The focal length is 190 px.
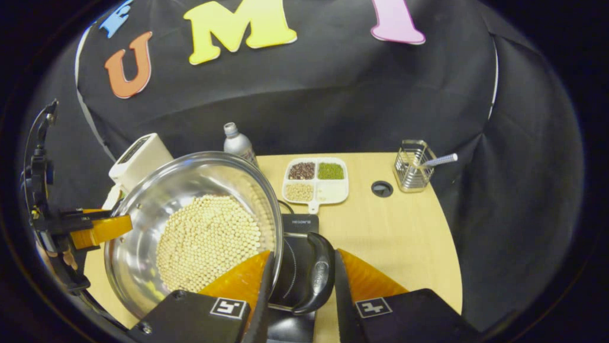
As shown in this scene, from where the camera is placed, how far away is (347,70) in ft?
1.637

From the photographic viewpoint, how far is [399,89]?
0.515 meters

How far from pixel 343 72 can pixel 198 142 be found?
639 mm

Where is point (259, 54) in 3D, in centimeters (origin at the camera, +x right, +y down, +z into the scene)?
(-13.5, -41.1, 47.5)

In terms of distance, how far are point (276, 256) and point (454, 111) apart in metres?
0.759

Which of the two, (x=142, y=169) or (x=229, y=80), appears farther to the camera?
(x=229, y=80)

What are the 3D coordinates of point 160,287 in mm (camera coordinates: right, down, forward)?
(-175, 157, 137)

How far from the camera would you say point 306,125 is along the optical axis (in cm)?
65.2

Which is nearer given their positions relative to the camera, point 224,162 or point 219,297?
point 219,297

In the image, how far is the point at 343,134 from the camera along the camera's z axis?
665 mm

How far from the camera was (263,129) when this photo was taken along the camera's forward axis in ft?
2.195

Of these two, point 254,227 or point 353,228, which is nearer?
point 254,227

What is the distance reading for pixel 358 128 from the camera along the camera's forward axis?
25.20 inches

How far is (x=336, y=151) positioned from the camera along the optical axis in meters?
0.722

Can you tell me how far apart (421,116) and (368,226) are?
495mm

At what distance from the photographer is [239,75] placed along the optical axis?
523 mm

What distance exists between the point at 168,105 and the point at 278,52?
483 mm

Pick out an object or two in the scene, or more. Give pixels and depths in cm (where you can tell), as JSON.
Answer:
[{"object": "black induction cooktop", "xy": [289, 322]}, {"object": "beans", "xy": [203, 239], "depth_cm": 19.1}, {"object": "small black disc", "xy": [382, 188], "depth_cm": 44.2}, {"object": "wire holder", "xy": [413, 165]}]
